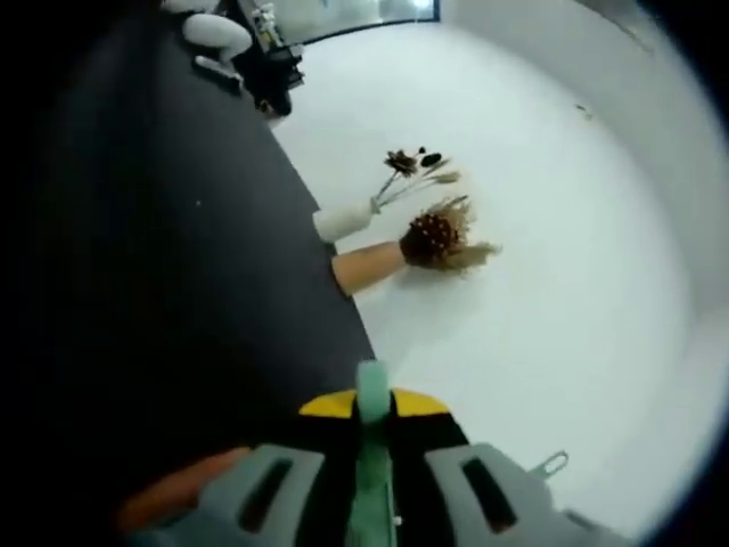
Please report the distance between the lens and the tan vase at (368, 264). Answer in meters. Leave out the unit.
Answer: 0.461
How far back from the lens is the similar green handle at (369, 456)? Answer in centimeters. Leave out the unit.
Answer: 8.5
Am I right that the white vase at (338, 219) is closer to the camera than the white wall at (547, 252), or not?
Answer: yes
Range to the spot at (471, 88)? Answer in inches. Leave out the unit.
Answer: 31.6
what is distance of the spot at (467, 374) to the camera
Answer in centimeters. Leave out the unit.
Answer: 51.2
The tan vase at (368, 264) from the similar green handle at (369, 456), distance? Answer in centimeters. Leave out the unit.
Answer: 39.0
